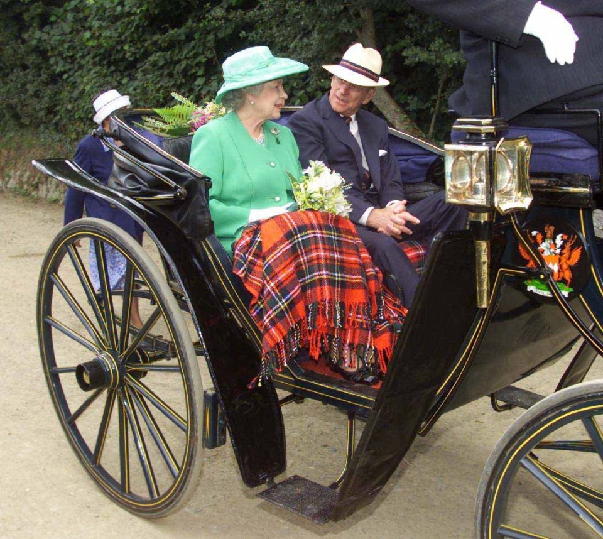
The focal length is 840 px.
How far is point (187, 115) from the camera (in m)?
3.697
